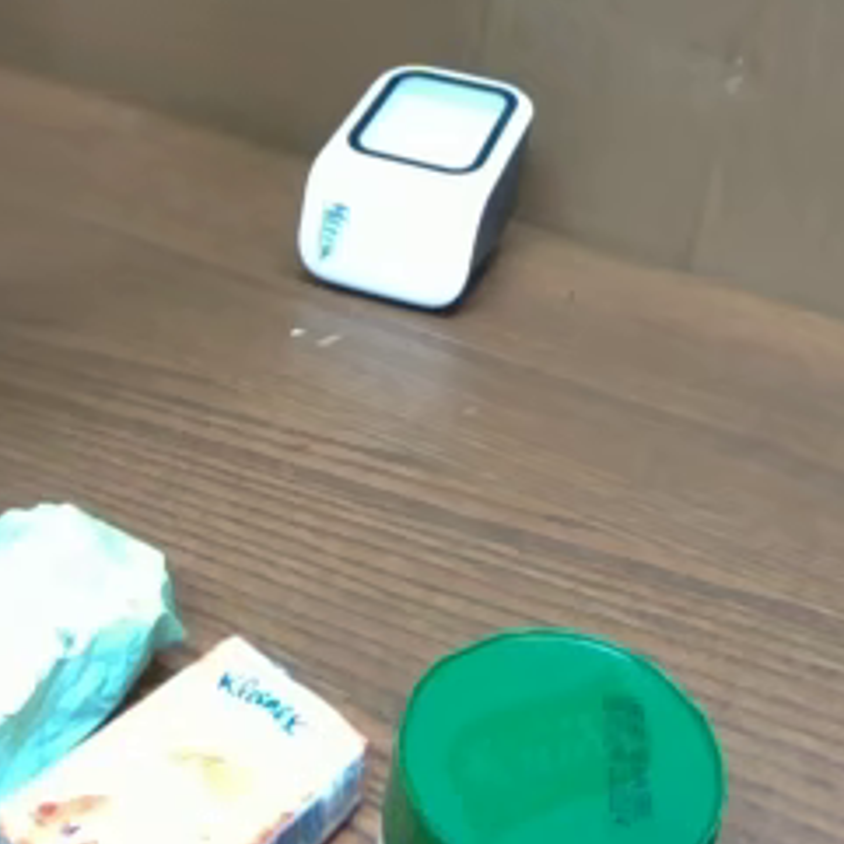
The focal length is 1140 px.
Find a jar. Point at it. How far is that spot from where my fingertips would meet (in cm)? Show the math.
Where the fingertips would meet: pixel (505, 690), depth: about 9.5 cm
Jar: pixel (555, 786), depth: about 21.4 cm
Forward = object depth - fingertip depth = 21.4 - 9.5 = 11.9 cm
Right of the fingertips: about 0.9 cm
Down from the fingertips: about 6.2 cm
Distance = sqrt(forward^2 + right^2 + down^2) = sqrt(11.9^2 + 0.9^2 + 6.2^2) = 13.4 cm
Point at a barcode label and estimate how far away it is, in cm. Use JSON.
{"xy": [302, 831], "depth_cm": 27.6}
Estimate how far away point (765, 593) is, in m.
0.400
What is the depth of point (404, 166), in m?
0.558
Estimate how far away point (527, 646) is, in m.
0.245
